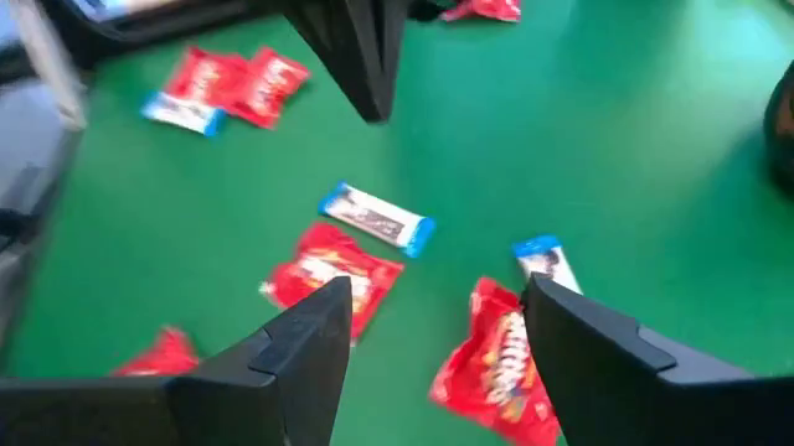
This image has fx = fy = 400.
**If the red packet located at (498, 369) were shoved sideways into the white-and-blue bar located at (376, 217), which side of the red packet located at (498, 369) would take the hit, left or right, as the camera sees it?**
Left

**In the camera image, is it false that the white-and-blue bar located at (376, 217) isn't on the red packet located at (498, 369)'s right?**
No

